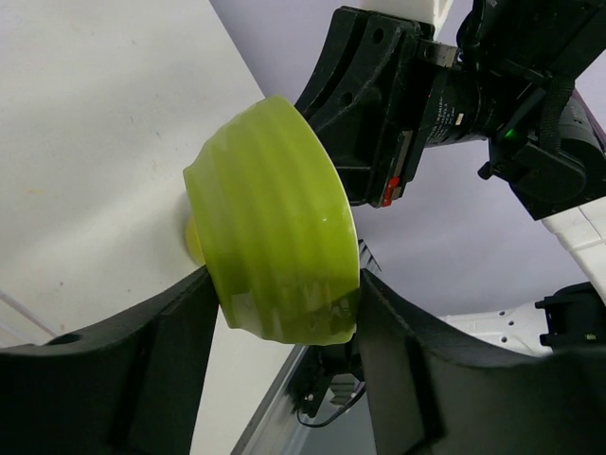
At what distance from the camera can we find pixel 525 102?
241mm

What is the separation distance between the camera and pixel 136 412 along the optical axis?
0.08 m

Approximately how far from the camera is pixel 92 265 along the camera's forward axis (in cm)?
38.5

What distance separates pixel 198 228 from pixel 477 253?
0.72 m

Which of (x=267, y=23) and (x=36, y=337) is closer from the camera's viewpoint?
(x=36, y=337)

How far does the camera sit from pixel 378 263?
85.3 centimetres

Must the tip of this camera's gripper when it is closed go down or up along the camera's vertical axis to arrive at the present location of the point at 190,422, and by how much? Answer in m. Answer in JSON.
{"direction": "down", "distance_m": 0.041}

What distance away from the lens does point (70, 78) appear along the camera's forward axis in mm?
417

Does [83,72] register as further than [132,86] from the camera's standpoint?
No

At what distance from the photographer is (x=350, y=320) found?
135 mm

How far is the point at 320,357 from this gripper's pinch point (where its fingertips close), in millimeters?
488

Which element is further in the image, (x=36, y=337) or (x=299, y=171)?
(x=36, y=337)

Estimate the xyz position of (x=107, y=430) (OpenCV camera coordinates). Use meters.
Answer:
(-0.036, 0.037, 0.067)

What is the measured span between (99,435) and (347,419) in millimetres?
651

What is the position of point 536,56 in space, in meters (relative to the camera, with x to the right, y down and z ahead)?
(0.140, -0.103, 0.218)

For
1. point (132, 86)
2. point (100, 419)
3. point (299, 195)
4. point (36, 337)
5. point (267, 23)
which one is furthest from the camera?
point (267, 23)

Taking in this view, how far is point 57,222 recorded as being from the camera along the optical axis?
0.37 m

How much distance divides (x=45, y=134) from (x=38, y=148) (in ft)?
0.06

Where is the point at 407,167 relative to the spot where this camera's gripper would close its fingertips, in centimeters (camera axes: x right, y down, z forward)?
(6.8, -5.4, 6.7)

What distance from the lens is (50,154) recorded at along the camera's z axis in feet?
1.25

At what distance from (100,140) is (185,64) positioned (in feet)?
0.67

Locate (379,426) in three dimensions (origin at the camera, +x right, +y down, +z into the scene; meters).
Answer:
(0.020, 0.052, 0.097)

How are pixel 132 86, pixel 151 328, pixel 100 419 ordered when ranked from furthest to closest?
pixel 132 86 > pixel 151 328 > pixel 100 419

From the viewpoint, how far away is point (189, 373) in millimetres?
110

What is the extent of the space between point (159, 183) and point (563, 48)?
0.42m

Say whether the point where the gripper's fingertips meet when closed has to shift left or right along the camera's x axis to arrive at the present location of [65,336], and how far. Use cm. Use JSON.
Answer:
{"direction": "left", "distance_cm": 4.5}

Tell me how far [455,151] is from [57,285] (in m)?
0.61
